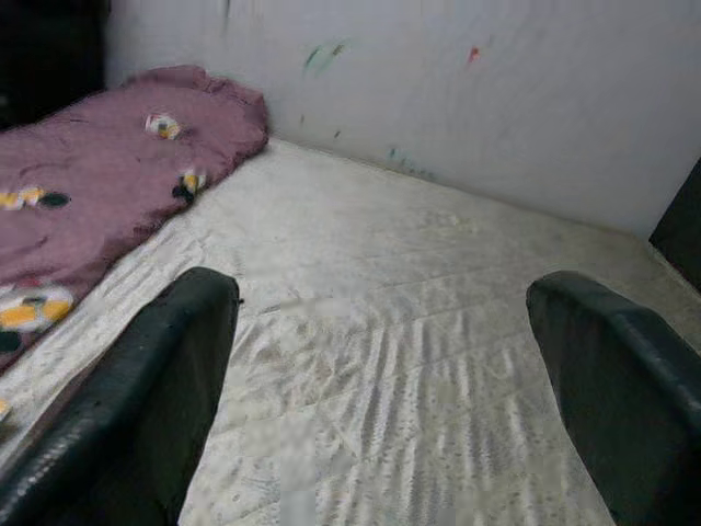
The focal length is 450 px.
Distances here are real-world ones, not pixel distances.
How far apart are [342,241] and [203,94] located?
69.2cm

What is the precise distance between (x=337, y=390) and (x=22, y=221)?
57.4 centimetres

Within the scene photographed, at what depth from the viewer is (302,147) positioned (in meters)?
1.39

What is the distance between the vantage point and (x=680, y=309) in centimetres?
102.3

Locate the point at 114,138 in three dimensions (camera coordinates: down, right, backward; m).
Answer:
(-0.288, -0.561, -1.056)

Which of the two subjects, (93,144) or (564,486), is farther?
(93,144)

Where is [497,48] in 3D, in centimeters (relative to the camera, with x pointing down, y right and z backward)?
(-57.2, 39.6, -120.7)

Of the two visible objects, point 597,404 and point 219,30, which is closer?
point 597,404

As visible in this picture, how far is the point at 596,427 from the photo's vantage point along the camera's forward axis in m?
0.08

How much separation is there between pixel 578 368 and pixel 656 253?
4.775 ft

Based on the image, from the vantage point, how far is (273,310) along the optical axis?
699 millimetres

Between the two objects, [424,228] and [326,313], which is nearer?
[326,313]

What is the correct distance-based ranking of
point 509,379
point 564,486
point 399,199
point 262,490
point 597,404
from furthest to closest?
1. point 399,199
2. point 509,379
3. point 564,486
4. point 262,490
5. point 597,404

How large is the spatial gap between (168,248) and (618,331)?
797 millimetres

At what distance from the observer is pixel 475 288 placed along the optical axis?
2.939 ft

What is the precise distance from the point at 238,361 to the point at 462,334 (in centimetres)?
37.4

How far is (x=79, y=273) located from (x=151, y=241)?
15.9 centimetres

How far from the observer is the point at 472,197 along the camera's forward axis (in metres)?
1.35

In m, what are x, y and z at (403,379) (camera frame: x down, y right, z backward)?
(0.168, 0.074, -0.632)

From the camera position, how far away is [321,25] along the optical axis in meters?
1.25

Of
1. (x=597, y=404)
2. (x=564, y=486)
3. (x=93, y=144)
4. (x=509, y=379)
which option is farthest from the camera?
(x=93, y=144)

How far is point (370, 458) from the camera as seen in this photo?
20.19 inches

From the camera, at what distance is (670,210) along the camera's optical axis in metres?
1.29
